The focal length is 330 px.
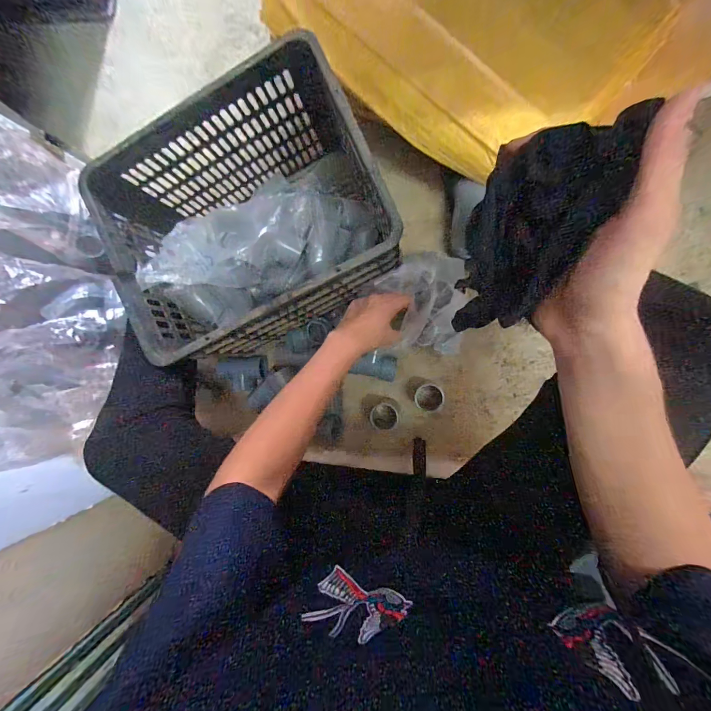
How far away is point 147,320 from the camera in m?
0.561

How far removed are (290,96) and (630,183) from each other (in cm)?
59.4

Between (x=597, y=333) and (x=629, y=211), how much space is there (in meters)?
0.073

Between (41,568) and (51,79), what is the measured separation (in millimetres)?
1050

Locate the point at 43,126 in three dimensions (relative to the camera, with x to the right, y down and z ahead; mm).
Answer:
(-734, -537, 786)

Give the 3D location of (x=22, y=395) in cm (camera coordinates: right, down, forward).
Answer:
(-63.7, 7.6, 63.9)

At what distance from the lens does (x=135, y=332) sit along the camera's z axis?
535 mm

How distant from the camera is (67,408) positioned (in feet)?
2.037

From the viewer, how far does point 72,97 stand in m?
0.838

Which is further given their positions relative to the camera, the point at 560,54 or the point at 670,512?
the point at 560,54

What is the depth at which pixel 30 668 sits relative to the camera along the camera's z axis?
0.423 metres

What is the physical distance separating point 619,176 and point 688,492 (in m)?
0.237

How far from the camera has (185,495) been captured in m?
0.513

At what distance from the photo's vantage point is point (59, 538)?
1.477 ft

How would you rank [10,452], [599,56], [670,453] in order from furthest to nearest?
1. [10,452]
2. [599,56]
3. [670,453]

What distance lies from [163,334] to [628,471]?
0.644 metres

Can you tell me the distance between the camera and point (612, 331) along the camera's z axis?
21.3cm

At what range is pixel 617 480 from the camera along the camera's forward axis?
257 mm

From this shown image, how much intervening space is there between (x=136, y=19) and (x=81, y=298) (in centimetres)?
75.8

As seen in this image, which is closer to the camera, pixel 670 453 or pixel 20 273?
pixel 670 453

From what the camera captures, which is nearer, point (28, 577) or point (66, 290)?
point (28, 577)

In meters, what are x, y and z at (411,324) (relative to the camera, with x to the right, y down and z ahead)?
(0.097, -0.053, 0.574)

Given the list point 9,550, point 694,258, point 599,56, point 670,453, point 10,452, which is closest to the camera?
point 670,453
